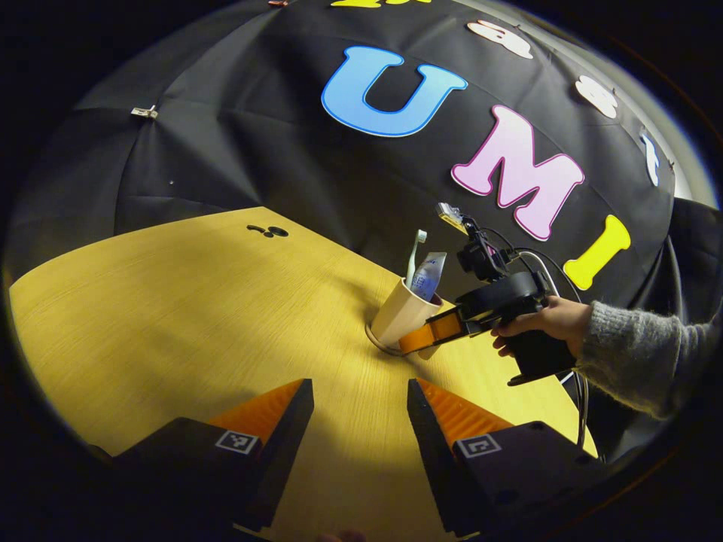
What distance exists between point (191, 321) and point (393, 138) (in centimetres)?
57.3

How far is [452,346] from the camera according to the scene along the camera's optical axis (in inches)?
17.70

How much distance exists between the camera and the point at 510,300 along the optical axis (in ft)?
0.684

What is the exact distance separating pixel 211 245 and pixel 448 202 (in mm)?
542

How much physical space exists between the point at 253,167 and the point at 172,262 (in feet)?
1.403

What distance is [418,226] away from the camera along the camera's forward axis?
613mm

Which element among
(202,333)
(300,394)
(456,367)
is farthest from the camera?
(456,367)

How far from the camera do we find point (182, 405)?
0.130 m

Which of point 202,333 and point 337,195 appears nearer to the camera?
point 202,333

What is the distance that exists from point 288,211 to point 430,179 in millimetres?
404

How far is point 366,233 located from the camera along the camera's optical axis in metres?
0.657

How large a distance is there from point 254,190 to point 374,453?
2.378 ft

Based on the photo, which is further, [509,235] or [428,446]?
[509,235]

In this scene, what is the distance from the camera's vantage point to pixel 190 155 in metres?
0.472

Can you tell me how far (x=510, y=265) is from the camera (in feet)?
1.996

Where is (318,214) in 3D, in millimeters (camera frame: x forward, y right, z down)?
(651, -119, -181)

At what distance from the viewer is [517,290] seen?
0.677 feet

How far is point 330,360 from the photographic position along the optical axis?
0.277 m

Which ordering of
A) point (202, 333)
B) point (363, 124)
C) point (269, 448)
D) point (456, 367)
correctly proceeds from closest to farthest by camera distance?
point (269, 448), point (202, 333), point (456, 367), point (363, 124)

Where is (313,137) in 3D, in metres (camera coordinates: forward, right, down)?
(0.519, -0.123, -0.387)

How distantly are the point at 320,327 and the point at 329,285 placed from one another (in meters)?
0.143

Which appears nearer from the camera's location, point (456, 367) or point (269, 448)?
point (269, 448)

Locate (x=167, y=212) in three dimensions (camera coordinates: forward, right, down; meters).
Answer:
(0.518, -0.568, -0.199)
